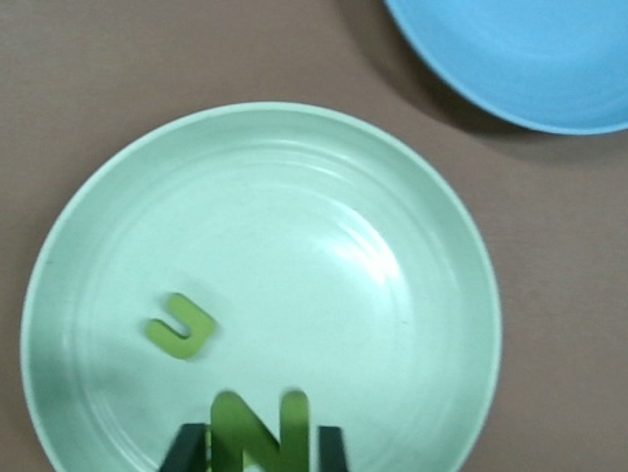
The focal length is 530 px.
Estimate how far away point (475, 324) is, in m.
0.24
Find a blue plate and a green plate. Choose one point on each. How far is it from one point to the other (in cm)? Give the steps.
Blue plate: at (569, 44), depth ≈ 24.9 cm
Green plate: at (280, 227), depth ≈ 23.4 cm
Offset across the image ≈ 16.2 cm
Depth offset = 24.9 − 23.4 = 1.5 cm
Distance = √(offset across the image² + depth offset²) = √(16.2² + 1.5²) = 16.3 cm
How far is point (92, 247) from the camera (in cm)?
21.4
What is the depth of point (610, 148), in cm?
26.6
